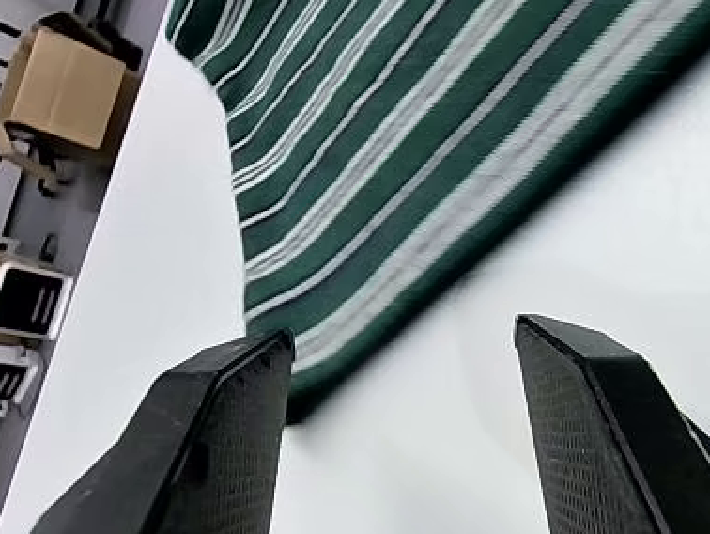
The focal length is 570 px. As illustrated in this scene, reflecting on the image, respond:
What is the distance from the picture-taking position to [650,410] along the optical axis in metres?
0.063

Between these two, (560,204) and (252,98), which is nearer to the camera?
(560,204)

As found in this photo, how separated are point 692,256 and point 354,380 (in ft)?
0.294

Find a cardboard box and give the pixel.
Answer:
(59,94)

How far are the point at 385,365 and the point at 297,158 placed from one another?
9.4cm

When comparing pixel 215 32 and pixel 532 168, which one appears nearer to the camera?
pixel 532 168

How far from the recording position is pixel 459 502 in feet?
0.403

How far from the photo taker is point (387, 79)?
17.9cm

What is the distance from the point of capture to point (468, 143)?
0.143m

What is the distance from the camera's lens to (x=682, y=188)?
107 mm

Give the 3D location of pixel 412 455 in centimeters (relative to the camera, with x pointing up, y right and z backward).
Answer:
(-4.7, 1.4, -13.6)

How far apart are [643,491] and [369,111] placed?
0.147 meters

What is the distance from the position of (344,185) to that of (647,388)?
12.6 centimetres

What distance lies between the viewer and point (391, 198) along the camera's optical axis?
161mm

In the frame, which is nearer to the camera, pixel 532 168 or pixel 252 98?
pixel 532 168

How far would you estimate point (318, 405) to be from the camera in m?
0.167

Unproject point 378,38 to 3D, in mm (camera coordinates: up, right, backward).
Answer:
(73, 8, -191)

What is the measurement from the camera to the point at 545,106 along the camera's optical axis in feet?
0.420
